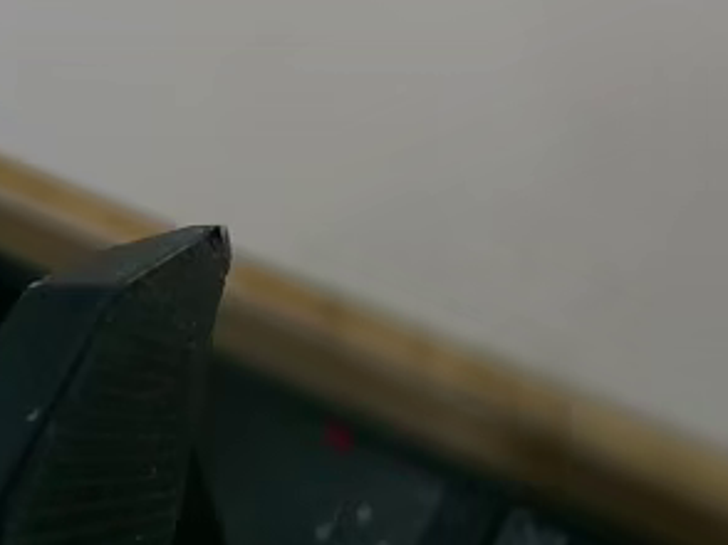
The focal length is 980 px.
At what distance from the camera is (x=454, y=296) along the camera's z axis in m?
0.163

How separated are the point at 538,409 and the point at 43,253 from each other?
0.102 m

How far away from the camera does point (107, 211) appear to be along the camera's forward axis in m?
0.184

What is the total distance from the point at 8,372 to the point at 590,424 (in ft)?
0.303

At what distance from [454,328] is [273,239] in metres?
0.038

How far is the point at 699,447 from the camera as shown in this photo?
0.135 m

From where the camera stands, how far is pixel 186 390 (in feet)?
0.312

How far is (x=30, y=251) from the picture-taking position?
0.197 m

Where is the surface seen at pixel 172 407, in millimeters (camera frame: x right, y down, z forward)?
(-17, 12, 91)

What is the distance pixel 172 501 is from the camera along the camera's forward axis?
0.091 metres

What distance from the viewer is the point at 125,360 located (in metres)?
0.079

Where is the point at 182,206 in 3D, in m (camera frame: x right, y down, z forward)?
(-0.032, -0.012, 0.182)

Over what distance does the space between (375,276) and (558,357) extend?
0.116 ft

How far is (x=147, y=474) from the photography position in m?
0.084

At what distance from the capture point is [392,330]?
160 mm

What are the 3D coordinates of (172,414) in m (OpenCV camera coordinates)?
(-0.017, 0.012, 0.090)
